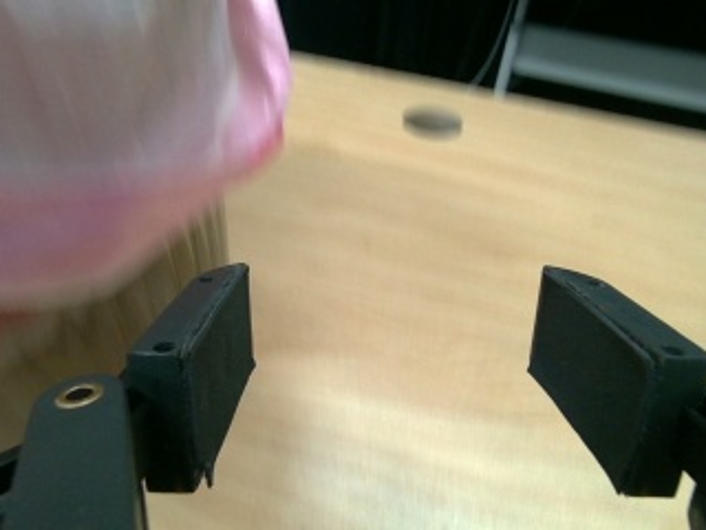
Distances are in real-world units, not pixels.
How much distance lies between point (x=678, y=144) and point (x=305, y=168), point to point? roughly 0.305 m
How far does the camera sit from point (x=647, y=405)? roughly 0.068 m
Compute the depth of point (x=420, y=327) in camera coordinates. roughly 0.225 m
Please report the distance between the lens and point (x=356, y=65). roughly 1.942 m
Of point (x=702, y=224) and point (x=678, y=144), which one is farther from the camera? point (x=678, y=144)
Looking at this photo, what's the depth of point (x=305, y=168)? roughly 0.327 m
